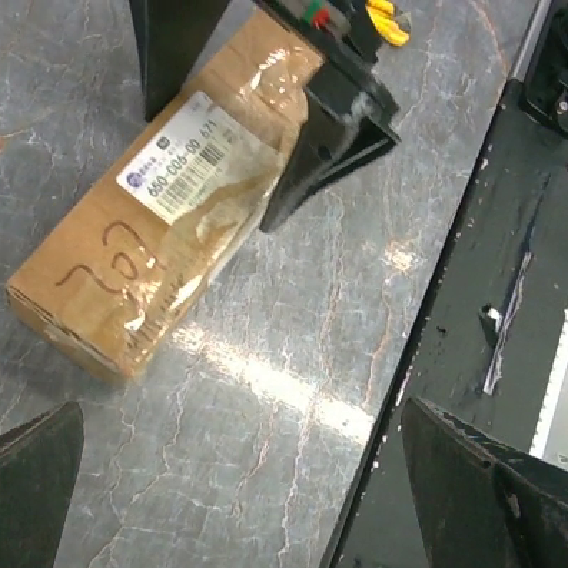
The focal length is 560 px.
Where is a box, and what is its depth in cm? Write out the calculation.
Location: (139, 249)
Edge pixels: (129, 150), (236, 246)
Span in pixels = √((236 - 129)² + (246 - 150)²) = 144 px
Real span ≈ 7.3 cm
Depth = focal length · real span / span in pixels = 560 · 7.3 / 144 = 28.4 cm
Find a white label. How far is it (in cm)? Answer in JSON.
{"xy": [202, 153], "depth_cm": 29.5}
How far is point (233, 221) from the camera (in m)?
0.295
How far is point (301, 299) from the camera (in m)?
0.382
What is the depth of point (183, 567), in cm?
32.7
